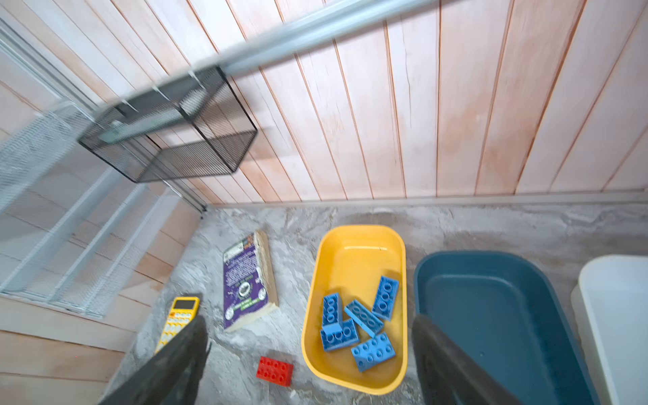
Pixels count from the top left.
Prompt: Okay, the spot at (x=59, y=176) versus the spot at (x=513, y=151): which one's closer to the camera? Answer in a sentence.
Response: It looks like the spot at (x=513, y=151) is nearer.

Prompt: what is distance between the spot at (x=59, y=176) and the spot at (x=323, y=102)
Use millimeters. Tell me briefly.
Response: roughly 631 millimetres

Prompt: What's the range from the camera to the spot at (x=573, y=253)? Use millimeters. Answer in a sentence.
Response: It's about 352 millimetres away.

